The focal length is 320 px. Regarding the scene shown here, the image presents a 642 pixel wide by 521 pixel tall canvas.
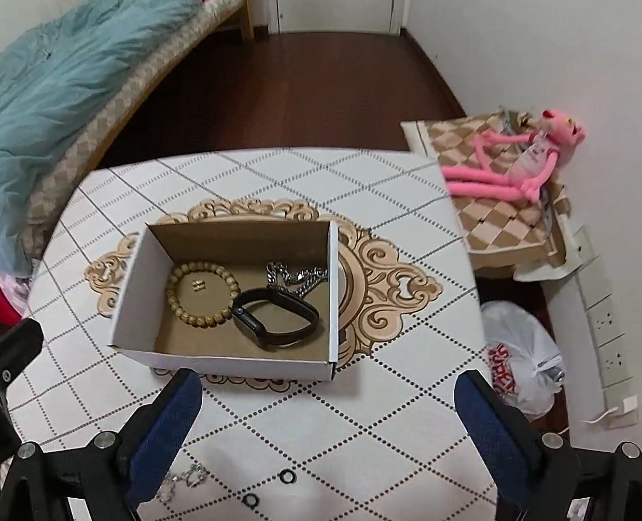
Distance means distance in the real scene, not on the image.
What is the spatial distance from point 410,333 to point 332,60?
174.3 cm

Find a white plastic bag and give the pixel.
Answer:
(521,365)

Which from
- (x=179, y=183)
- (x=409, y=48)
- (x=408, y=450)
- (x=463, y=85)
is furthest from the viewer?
(x=409, y=48)

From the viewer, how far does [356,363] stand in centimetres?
26.9

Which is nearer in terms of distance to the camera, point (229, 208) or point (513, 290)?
point (229, 208)

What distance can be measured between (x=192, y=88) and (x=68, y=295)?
4.935ft

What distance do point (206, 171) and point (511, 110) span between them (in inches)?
35.89

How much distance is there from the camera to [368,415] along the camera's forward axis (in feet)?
0.80

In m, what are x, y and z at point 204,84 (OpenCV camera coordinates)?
(-0.619, -0.945, 1.433)

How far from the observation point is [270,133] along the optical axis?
1.16 metres

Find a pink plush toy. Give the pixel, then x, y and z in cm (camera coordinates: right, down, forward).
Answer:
(534, 159), at (48.4, -24.0, 58.6)

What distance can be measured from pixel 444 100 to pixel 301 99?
0.68 m

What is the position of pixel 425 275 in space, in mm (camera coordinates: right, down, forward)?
(107, 14, 316)

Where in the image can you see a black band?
[275,324]

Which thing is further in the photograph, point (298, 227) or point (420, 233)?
point (420, 233)

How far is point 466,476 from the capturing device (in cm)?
20.9

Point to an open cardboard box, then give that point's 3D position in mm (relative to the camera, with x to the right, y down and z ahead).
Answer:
[132, 303], at (-163, 35, 241)

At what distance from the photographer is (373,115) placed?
4.020 ft

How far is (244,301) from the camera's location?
28.3 cm

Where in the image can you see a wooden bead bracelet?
(202, 295)

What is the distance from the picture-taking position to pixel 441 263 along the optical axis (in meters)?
0.32

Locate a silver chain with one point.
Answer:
(295, 274)

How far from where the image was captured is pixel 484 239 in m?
0.62
